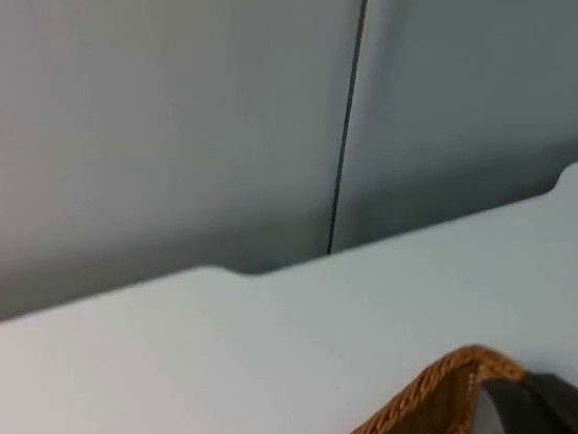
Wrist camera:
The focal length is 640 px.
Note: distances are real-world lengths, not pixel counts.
The direct distance between point x=115, y=64 and point x=149, y=246 works out to 21.6 centimetres.
Point x=149, y=246 lies at roughly 64.7 centimetres from the camera.
Point x=316, y=283 appears at a camera distance of 64.2 centimetres.
distance from point x=335, y=300 to point x=552, y=315 is roughly 20.7 centimetres
